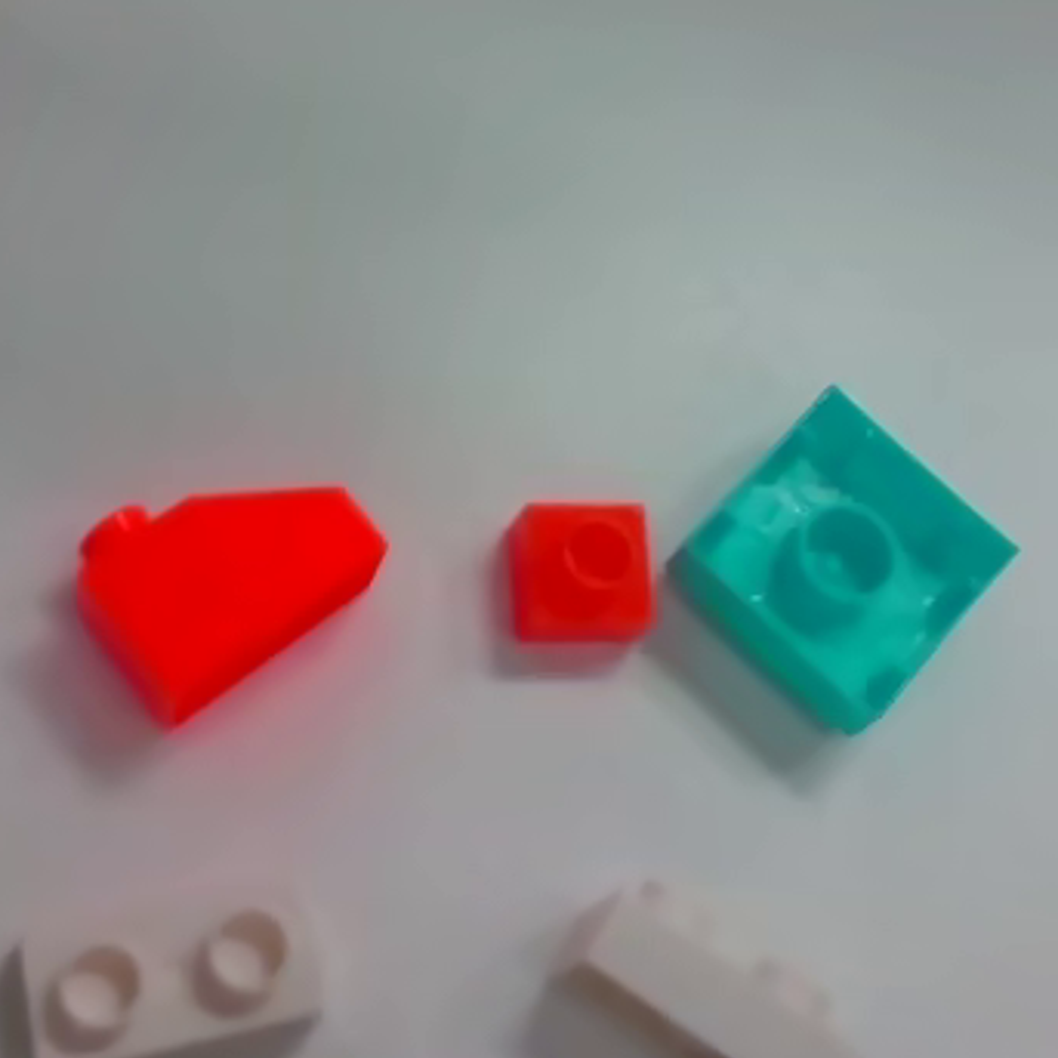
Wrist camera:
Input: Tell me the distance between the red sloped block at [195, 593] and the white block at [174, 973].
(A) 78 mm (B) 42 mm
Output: (B)
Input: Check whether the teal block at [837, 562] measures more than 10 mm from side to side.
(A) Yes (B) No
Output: (A)
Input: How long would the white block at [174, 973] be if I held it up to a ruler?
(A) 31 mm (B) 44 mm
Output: (A)
